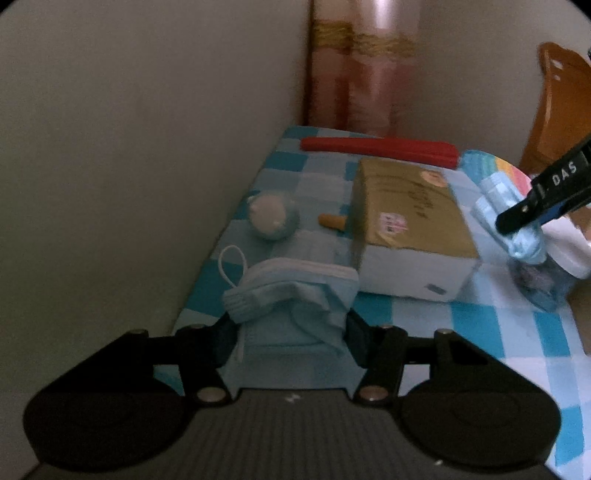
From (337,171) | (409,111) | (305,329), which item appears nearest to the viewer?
(305,329)

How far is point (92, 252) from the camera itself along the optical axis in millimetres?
105

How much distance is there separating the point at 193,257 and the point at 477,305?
0.25 metres

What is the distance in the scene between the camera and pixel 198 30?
0.13 m

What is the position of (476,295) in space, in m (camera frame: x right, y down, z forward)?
(0.172, 0.046, 0.214)

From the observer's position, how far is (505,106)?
0.79 metres

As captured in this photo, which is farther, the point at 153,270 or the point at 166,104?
the point at 153,270

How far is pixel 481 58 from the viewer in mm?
701

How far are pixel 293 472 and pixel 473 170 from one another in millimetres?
497

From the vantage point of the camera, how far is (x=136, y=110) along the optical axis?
0.11 meters

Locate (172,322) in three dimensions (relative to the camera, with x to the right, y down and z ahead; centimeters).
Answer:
(-9.2, 5.8, 19.0)

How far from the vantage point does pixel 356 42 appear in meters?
0.42

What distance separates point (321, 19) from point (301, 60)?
0.12 meters

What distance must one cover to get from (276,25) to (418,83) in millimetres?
871

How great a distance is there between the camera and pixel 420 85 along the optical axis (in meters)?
0.87

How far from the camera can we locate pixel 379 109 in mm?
479

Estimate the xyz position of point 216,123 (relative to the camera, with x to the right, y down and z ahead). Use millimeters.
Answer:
(-63, -102, 205)

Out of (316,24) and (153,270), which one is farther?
(316,24)

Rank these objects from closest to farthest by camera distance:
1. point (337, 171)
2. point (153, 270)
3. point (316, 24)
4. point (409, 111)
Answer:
point (153, 270), point (337, 171), point (316, 24), point (409, 111)

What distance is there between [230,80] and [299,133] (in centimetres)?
25.7

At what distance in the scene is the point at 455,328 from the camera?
191 mm

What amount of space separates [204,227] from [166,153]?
0.281 ft

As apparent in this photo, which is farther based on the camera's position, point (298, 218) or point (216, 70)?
point (298, 218)
